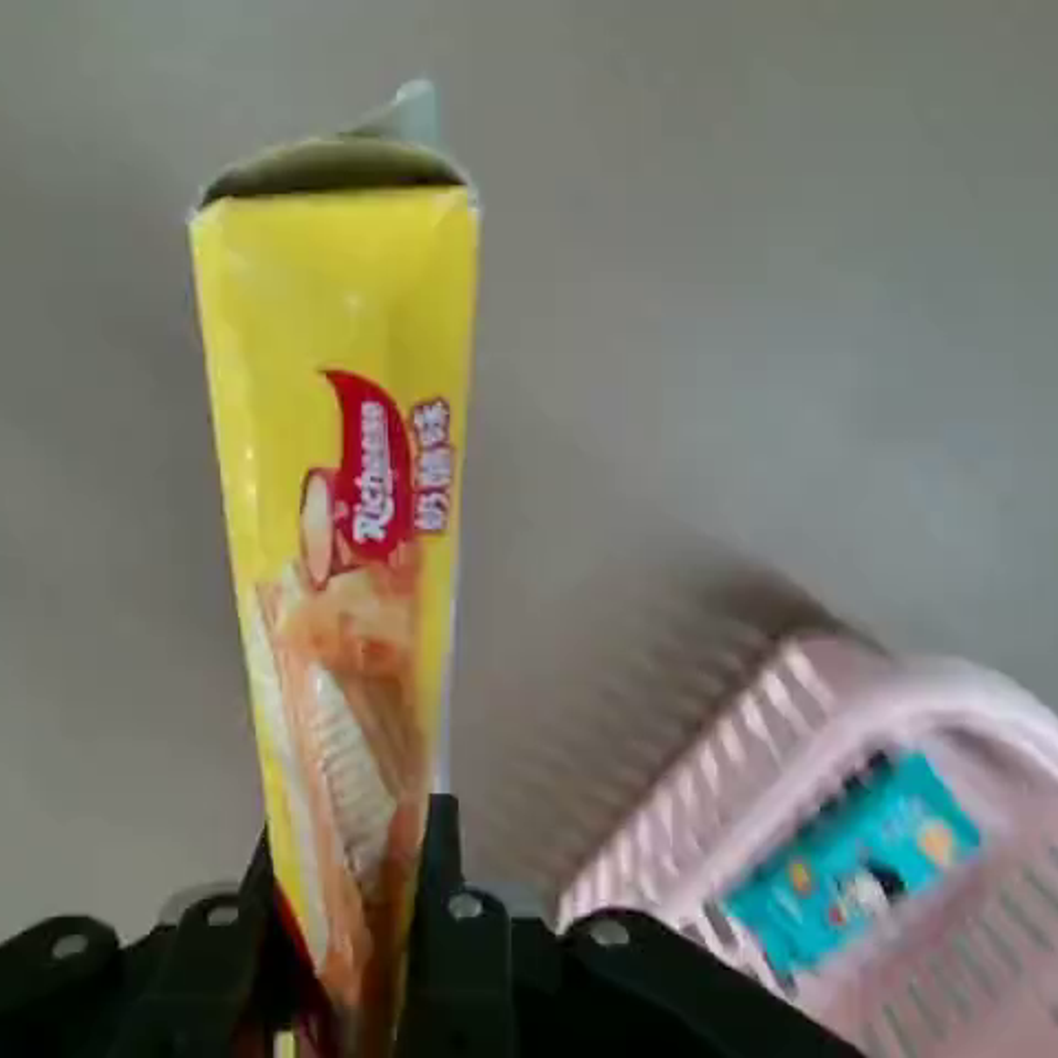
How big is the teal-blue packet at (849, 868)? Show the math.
Actual size ≈ 12.2 cm
Endpoints: (759, 938), (950, 792)
Size in the image = sqrt((950 - 759)^2 + (938 - 792)^2) = 240 px
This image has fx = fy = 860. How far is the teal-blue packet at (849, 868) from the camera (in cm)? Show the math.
Depth = focal length * actual size / size in the image = 860 * 12.2 / 240 = 43.7 cm
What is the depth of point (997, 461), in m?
0.420
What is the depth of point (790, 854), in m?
0.444
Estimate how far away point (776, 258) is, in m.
0.423
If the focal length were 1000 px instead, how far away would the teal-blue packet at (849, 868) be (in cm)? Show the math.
Depth = focal length * actual size / size in the image = 1000 * 12.2 / 240 = 50.8 cm
